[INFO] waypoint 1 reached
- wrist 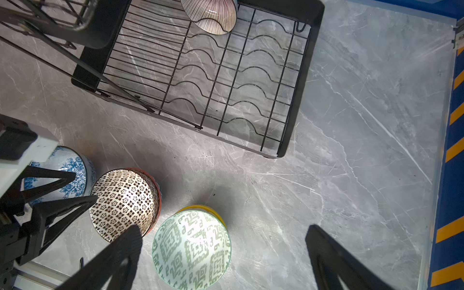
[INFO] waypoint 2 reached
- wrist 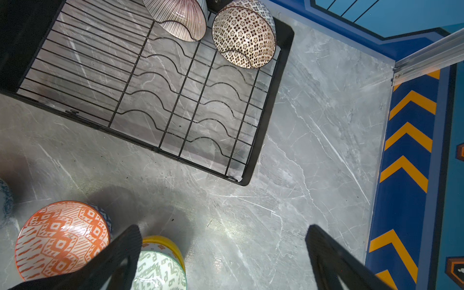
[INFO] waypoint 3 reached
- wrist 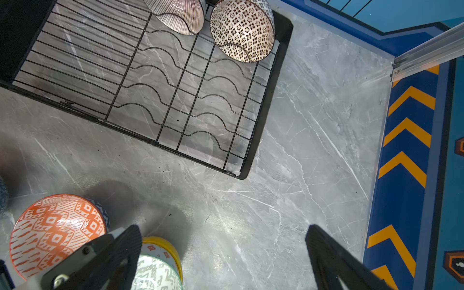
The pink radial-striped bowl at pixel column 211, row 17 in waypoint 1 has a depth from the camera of 35.3 cm.
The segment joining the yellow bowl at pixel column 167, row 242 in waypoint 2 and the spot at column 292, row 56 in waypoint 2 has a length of 42.6 cm.
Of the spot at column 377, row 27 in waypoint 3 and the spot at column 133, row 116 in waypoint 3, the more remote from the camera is the spot at column 377, row 27 in waypoint 3.
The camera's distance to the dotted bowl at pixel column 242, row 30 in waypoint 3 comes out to 30.5 cm.
